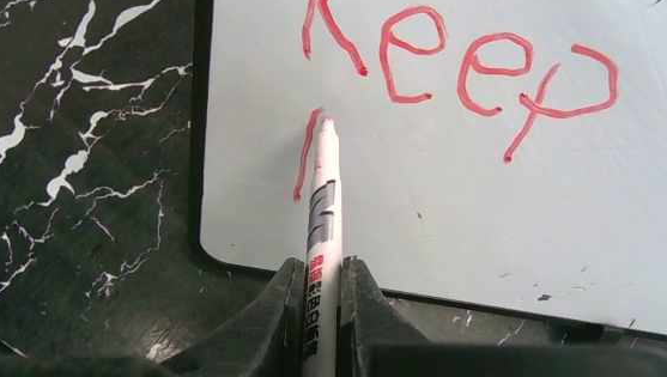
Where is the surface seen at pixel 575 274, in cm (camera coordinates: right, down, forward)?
(12.0, 4.3, 25.0)

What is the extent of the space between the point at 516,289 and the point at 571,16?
0.145 meters

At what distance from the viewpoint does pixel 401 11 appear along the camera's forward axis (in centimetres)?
16.6

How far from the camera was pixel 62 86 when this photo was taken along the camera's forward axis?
0.282 metres

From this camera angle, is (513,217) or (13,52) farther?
(13,52)

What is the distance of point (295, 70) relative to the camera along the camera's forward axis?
0.183 meters

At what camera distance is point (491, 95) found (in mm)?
185

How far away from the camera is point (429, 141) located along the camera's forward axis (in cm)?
20.0

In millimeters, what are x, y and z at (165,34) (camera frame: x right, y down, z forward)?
(-93, -86, 295)

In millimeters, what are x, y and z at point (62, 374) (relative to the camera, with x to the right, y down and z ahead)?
(-17, 12, 33)

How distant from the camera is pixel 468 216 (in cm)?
22.7

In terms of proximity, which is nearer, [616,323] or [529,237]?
[529,237]

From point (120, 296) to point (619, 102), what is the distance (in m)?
0.247

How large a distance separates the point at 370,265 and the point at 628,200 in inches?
4.64

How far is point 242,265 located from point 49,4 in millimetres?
177

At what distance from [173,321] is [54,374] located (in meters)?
0.256

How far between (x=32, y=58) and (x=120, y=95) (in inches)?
1.89

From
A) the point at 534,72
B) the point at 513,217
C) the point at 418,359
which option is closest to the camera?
the point at 418,359

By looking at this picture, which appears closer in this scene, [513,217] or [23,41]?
[513,217]

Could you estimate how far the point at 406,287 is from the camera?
264mm

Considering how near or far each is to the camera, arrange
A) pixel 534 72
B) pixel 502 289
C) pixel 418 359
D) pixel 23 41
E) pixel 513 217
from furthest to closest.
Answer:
1. pixel 23 41
2. pixel 502 289
3. pixel 513 217
4. pixel 534 72
5. pixel 418 359

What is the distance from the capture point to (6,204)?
269 millimetres

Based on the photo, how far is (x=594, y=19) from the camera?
0.163m
